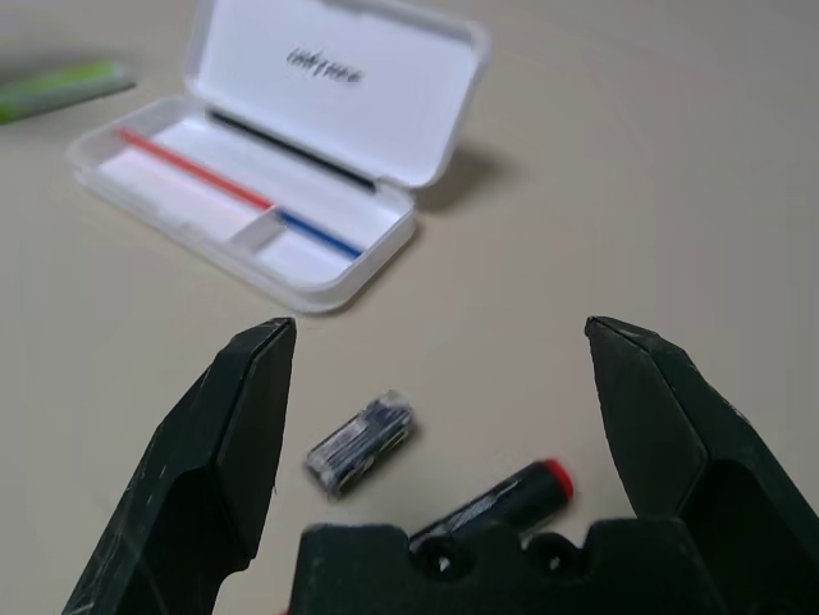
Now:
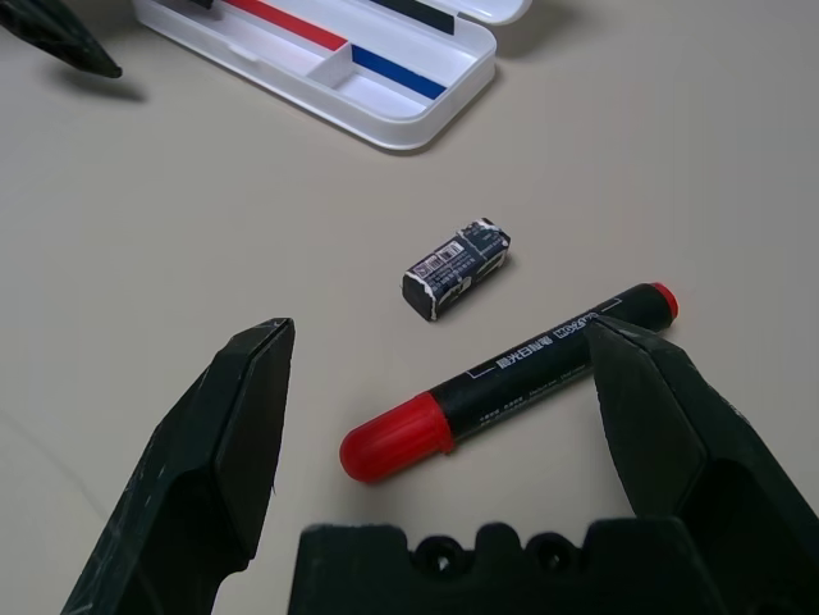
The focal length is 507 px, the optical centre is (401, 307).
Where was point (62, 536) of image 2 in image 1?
out of view
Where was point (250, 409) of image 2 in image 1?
on the gripper
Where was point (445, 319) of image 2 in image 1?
[350, 498]
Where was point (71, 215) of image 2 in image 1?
out of view
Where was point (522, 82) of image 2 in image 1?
[440, 237]
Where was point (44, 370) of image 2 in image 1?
out of view
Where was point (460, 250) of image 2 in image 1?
[359, 432]
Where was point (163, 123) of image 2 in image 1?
[83, 287]
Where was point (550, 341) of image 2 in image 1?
[447, 536]
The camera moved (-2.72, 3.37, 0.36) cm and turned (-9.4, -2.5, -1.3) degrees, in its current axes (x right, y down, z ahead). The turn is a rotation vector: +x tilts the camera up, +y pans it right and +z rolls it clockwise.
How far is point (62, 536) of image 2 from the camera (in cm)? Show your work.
In image 1: out of view, so can't triangulate
Depth by eye ≈ 14.4 cm
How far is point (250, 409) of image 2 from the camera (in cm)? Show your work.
In image 1: it moves with the camera, so can't triangulate
Depth by eye ≈ 8.9 cm
